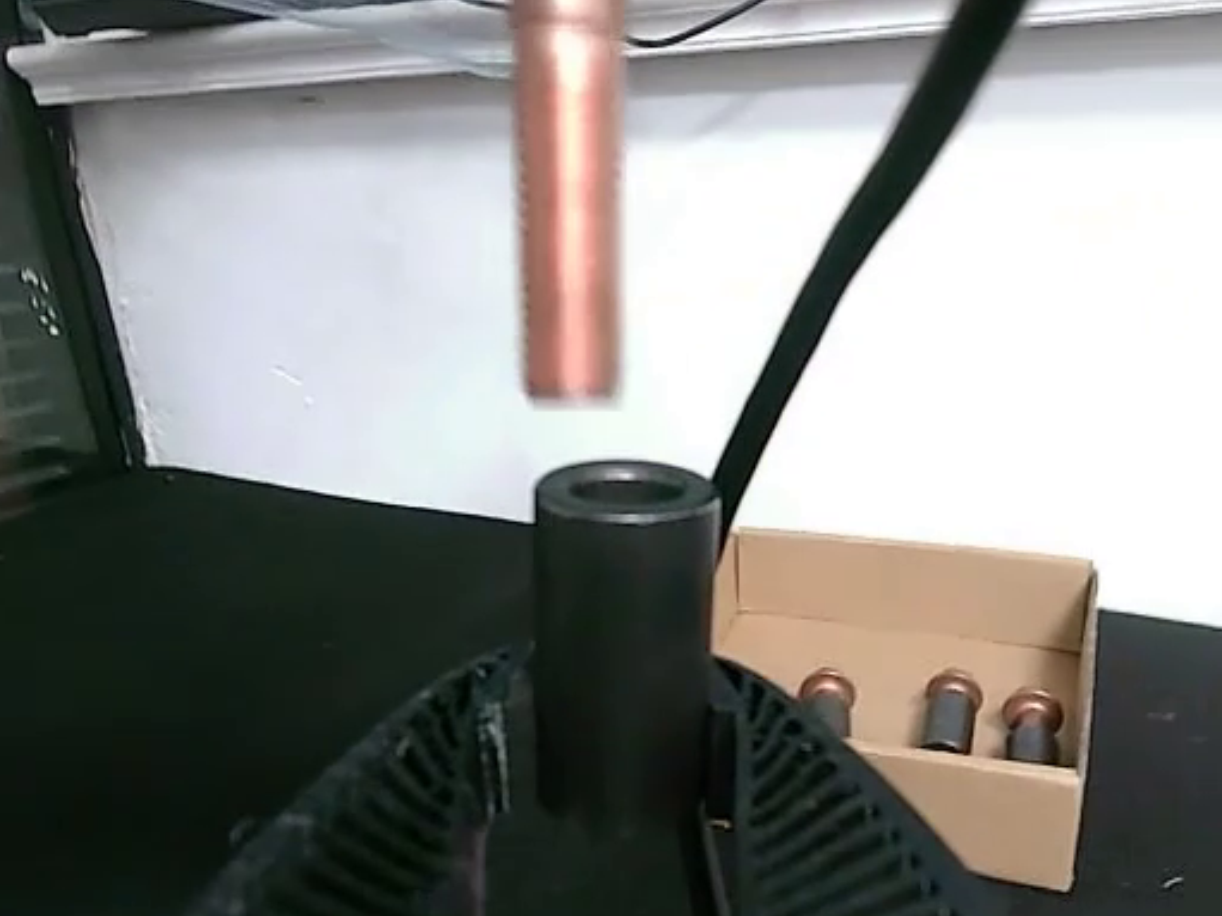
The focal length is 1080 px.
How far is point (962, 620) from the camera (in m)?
0.474
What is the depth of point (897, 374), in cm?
50.6
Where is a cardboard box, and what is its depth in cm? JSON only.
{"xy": [1007, 821], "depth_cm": 33.3}
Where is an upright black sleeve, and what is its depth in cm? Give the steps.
Pixel: (627, 563)
Edges: (623, 826), (628, 460)
Apparent size = sqrt((628 - 623)^2 + (826 - 460)^2) = 366 px
Actual size ≈ 4.3 cm
Depth = focal length * actual size / apparent size = 1080 * 4.3 / 366 = 12.7 cm
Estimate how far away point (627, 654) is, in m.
0.120
